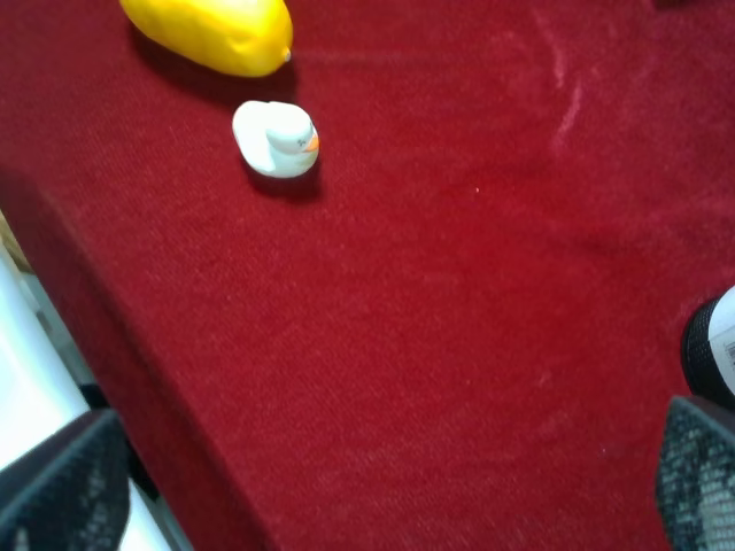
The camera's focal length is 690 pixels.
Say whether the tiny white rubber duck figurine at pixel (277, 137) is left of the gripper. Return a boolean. True
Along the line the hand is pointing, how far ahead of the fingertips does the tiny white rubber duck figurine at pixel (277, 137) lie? Approximately 28.0 centimeters
